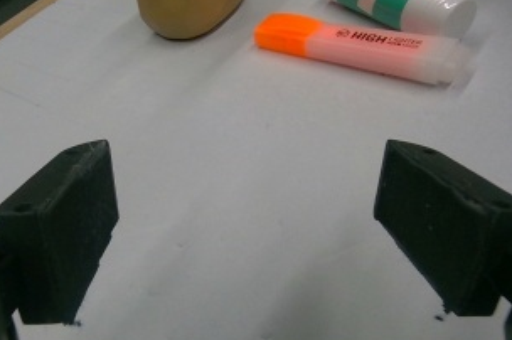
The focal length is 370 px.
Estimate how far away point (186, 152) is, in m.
0.198
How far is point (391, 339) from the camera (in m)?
0.119
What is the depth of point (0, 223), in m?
0.070
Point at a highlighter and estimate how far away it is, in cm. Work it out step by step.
Location: (362, 49)
Edge pixels: (254, 32), (466, 65)
Size in the image = √((466 - 254)² + (65 - 32)²) = 215 px
Real size ≈ 12.0 cm
Distance from the camera = focal length × real size / size in the image = 370 × 12.0 / 215 = 20.7 cm
